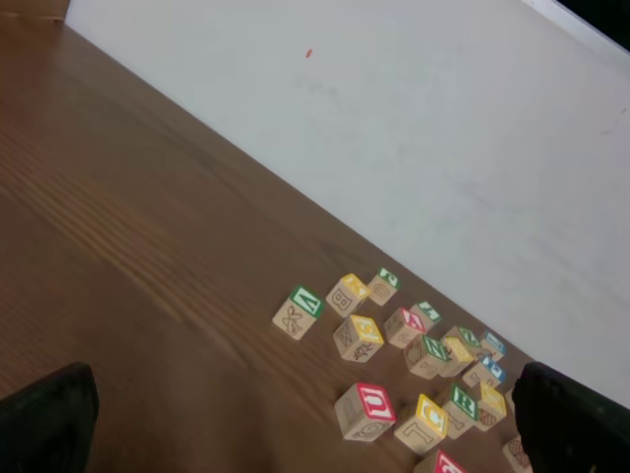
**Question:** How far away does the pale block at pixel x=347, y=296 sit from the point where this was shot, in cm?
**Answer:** about 43.4 centimetres

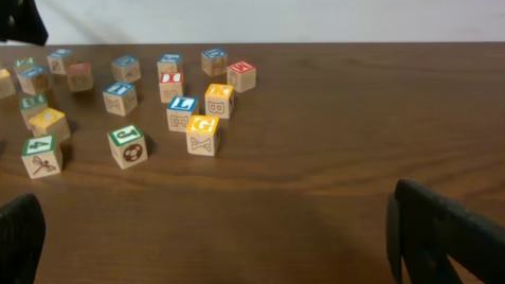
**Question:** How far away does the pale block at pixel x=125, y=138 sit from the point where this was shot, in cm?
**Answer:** about 34.5 centimetres

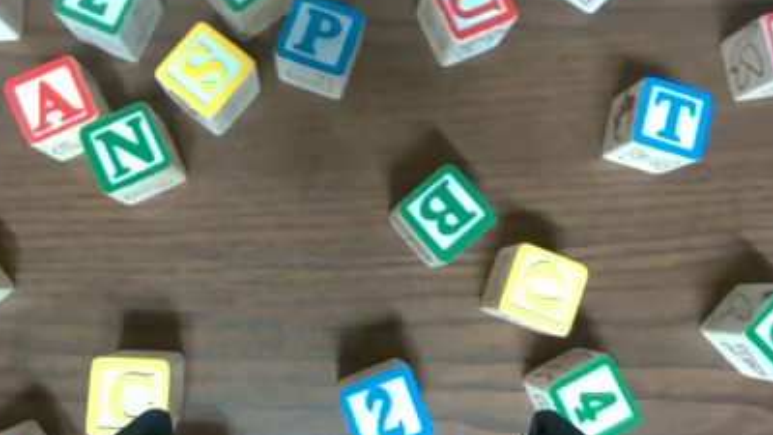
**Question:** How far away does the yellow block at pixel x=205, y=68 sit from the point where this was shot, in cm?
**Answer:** about 25.2 centimetres

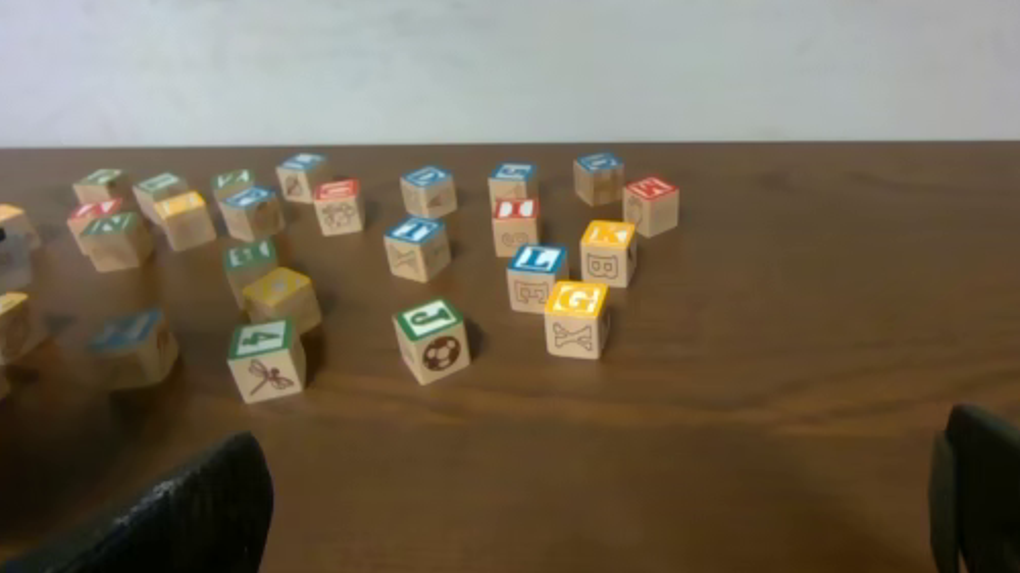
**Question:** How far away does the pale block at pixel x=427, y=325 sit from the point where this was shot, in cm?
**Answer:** about 34.5 centimetres

